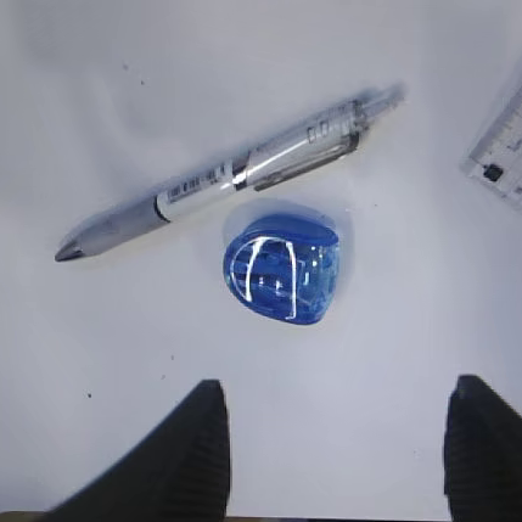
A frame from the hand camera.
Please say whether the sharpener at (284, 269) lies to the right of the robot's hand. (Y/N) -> N
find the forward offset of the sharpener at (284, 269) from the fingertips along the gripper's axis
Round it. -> 0.09 m
